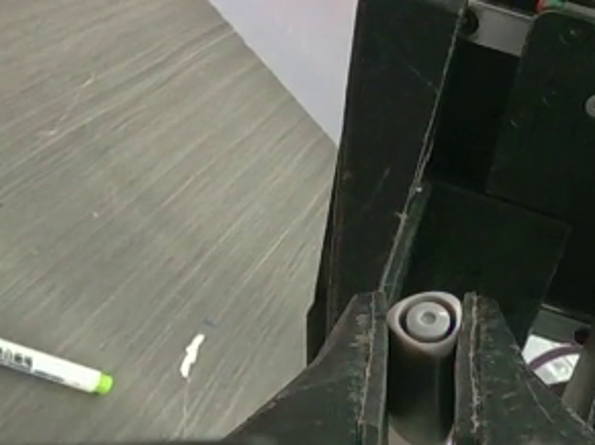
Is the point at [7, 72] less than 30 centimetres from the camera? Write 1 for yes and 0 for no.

0

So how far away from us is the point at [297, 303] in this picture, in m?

0.530 metres

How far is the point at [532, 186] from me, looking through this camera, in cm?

18.0 centimetres

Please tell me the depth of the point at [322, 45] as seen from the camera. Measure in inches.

27.3 inches

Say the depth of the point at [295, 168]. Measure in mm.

612 millimetres

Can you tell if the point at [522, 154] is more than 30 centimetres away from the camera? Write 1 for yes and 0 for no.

0

